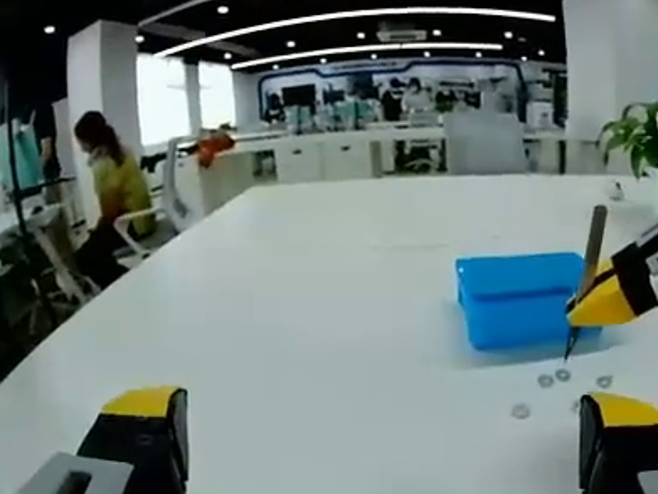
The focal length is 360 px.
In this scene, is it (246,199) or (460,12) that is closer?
(246,199)

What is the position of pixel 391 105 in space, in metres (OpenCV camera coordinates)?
(0.849, -2.023, 4.708)

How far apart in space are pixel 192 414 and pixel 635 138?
898 mm

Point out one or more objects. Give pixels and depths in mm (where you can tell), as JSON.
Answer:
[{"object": "tweezers", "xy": [589, 252]}, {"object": "washers", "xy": [547, 378], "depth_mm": 268}, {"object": "seated person", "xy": [106, 180], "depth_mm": 1604}]

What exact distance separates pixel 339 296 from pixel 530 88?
5625 millimetres

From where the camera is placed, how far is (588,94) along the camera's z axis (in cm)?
249.2

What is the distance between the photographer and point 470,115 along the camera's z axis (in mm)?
1684

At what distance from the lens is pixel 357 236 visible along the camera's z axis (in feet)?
2.225

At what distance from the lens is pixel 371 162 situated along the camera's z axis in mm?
2749

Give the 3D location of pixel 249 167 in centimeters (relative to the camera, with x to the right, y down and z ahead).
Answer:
(-86.4, -83.8, 368.2)

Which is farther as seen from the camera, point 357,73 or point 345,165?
point 357,73

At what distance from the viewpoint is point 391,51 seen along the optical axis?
4.676 m

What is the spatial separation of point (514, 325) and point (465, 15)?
223.45 inches

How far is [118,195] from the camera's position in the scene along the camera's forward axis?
164.3cm

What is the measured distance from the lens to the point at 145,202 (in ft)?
5.893

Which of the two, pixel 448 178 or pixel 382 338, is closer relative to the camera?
pixel 382 338

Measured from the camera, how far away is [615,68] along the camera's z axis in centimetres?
195.2

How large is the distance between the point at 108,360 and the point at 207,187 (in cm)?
289.5
